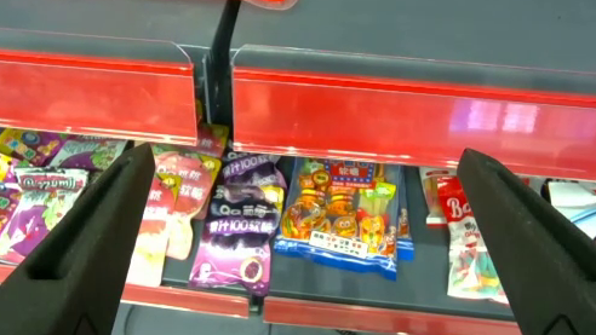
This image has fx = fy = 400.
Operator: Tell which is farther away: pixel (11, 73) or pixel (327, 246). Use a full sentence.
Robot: Of pixel (11, 73) and pixel (327, 246), the one farther from the camera is pixel (327, 246).
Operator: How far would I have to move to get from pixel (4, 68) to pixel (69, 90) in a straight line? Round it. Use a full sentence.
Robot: The straight-line distance between pixel (4, 68) and pixel (69, 90) is 3 centimetres.
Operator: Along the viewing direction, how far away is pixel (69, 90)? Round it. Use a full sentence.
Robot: The range from the camera to pixel (69, 90) is 19 centimetres.
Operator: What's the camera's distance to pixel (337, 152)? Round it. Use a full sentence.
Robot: Pixel (337, 152) lies at roughly 21 centimetres from the camera.
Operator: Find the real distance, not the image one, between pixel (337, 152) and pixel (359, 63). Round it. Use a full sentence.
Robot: From pixel (337, 152) to pixel (359, 63) it is 5 centimetres.
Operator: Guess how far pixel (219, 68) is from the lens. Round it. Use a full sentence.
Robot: Seen from the camera, pixel (219, 68) lies at a depth of 19 centimetres.
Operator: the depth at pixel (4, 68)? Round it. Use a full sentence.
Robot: The distance from the camera to pixel (4, 68) comes out to 18 centimetres.
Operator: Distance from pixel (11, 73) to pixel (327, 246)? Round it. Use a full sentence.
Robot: The segment joining pixel (327, 246) and pixel (11, 73) has a length of 41 centimetres.
